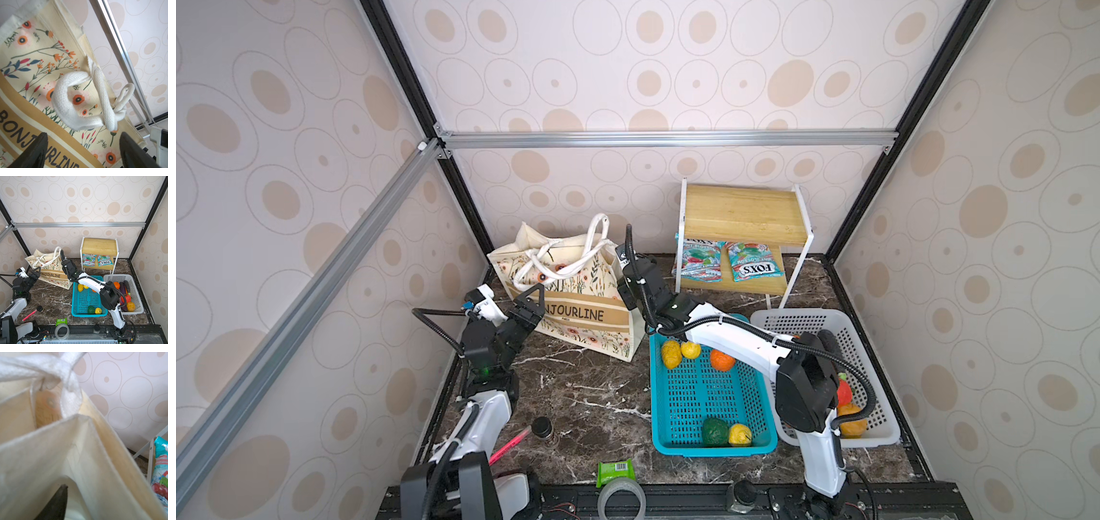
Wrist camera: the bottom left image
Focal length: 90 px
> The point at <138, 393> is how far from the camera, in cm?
Close to 30.6 cm.
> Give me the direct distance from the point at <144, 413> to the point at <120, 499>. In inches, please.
Estimated: 13.9 in.
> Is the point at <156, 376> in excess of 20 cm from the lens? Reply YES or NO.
YES
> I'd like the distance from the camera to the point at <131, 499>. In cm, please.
About 6.8 cm from the camera.
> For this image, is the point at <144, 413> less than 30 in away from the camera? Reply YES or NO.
YES
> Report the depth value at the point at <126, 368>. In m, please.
About 0.280 m.
